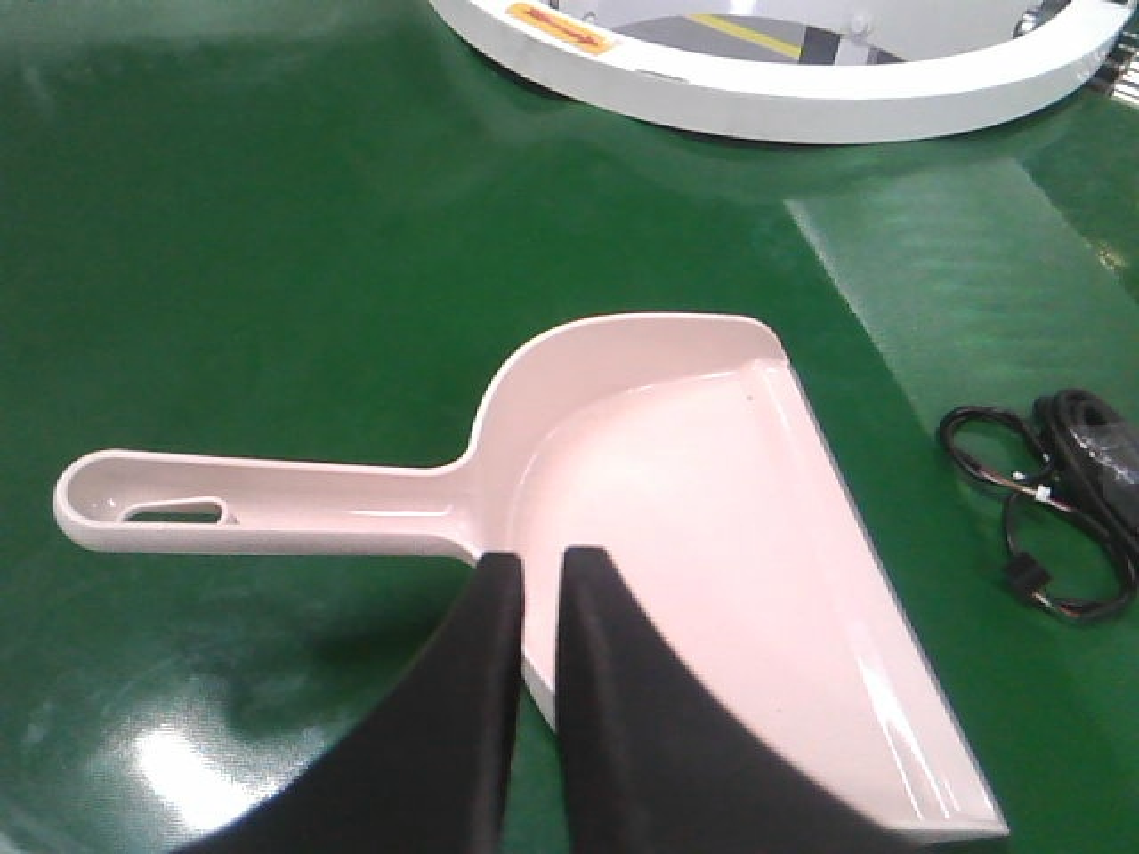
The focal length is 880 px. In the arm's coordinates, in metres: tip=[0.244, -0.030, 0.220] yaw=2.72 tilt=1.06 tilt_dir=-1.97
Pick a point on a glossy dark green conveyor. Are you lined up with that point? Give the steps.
Glossy dark green conveyor: pixel (290, 217)
Where the gripper would land, going straight down: (540, 623)
Error right in the picture ≈ -0.139 m
Error up in the picture ≈ 0.334 m
Picture right, in the arm's axes = (cos(yaw), sin(yaw)) = (cos(2.72), sin(2.72)) = (-0.912, 0.409)
Picture up, in the arm's axes = (-sin(yaw), cos(yaw)) = (-0.409, -0.912)
Move = error right * picture right + error up * picture up = -0.139 * (-0.912, 0.409) + 0.334 * (-0.409, -0.912) = (-0.010, -0.361) m
Target = tip + move = (0.244, -0.030) + (-0.010, -0.361) = (0.234, -0.391) m
Distance to move = sqrt((-0.010)^2 + (-0.361)^2) = 0.361 m
Lined up (within 0.02 m)? 0.361 >= 0.02, so no
